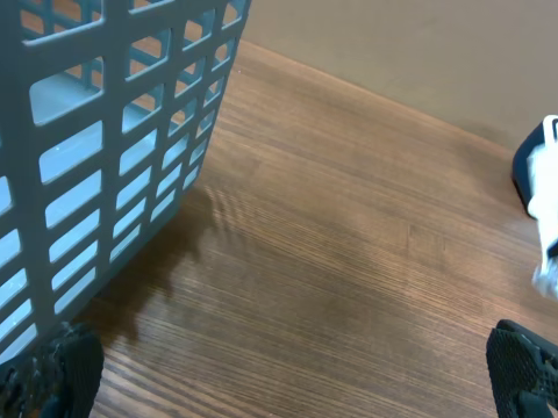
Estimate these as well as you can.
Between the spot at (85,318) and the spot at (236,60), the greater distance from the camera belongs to the spot at (236,60).
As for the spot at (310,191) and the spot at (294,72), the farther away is the spot at (294,72).
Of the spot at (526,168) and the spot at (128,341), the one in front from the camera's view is the spot at (128,341).
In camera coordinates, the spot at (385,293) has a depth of 30.1 centimetres.
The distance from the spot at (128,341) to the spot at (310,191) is 21.0 centimetres.
